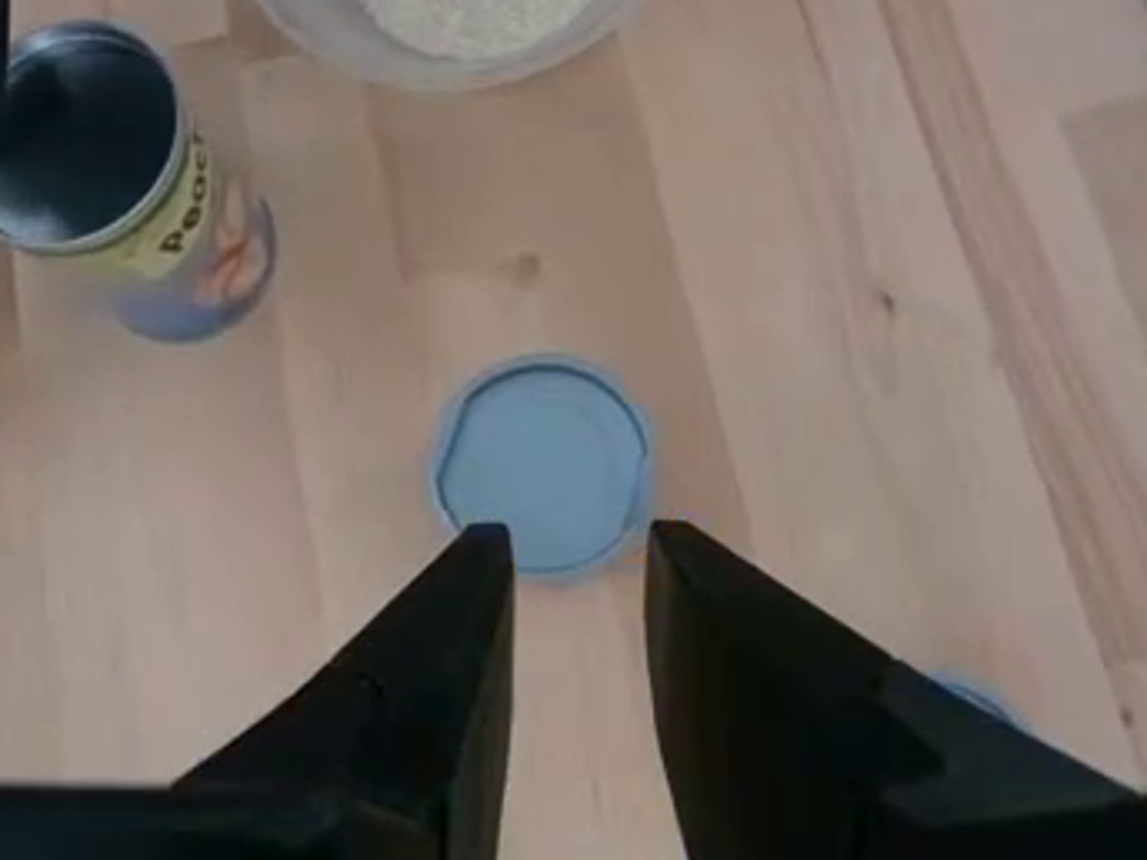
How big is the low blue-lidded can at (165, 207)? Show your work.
Actual span ~ 10.6 cm
Opposite edges: (7, 92), (268, 283)
Apparent span = sqrt((268 - 7)**2 + (283 - 92)**2) = 323 px
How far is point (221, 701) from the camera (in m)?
0.350
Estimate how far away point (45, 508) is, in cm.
37.1
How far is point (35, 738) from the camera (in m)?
0.352
